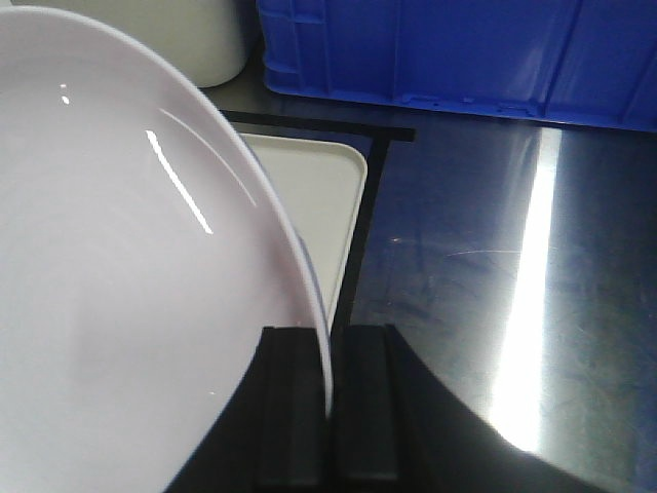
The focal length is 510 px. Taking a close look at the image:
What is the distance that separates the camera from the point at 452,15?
16.34 inches

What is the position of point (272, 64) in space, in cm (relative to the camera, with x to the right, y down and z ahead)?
(-5.3, -16.2, 50.0)

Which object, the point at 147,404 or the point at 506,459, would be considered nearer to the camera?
the point at 506,459

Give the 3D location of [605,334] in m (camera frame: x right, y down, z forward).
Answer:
(0.188, 0.071, 0.345)

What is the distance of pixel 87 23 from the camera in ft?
0.422

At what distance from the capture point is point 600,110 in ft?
1.462

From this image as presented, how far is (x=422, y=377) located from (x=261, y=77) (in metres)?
0.497

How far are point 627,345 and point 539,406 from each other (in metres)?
0.077

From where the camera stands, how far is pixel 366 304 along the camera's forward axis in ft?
1.211

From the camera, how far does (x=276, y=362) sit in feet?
0.339

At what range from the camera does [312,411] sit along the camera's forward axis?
90 millimetres

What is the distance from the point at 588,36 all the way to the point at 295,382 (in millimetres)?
410

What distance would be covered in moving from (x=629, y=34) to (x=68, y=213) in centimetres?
41.2

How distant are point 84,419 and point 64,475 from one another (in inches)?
0.68

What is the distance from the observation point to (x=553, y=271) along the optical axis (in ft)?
1.236

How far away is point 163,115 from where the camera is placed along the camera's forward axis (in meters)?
0.143

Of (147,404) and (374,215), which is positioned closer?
(147,404)

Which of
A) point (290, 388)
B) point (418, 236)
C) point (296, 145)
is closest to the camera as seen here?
point (290, 388)

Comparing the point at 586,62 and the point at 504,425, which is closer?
the point at 504,425

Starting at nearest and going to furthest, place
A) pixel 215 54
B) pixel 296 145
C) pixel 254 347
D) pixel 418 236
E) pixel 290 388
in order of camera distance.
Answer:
pixel 290 388
pixel 254 347
pixel 418 236
pixel 296 145
pixel 215 54

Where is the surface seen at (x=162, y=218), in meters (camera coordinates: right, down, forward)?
(-0.050, -0.003, 0.154)

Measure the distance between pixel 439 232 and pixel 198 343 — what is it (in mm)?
281

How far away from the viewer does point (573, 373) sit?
0.331m
